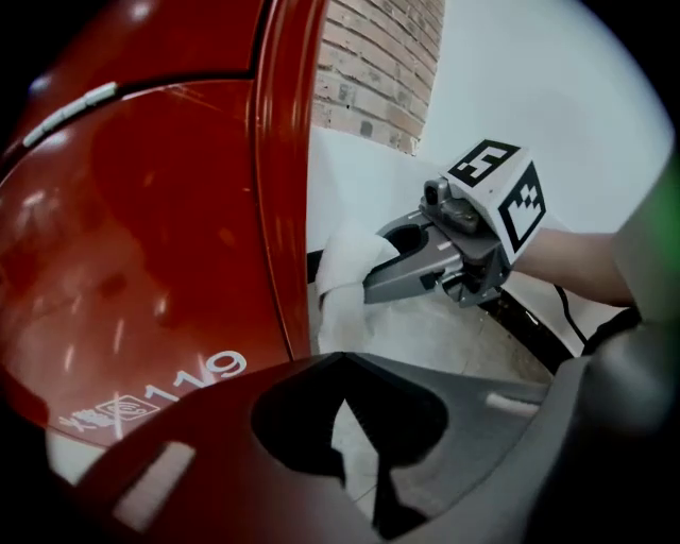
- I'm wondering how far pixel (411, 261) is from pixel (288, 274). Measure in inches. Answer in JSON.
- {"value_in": 3.8}
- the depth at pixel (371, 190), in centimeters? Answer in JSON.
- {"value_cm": 37.4}
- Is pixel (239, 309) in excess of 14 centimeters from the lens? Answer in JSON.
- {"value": false}
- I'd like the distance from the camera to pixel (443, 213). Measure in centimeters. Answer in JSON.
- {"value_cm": 12.1}
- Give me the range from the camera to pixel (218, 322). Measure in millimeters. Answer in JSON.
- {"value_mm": 67}
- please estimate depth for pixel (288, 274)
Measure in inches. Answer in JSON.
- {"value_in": 3.3}
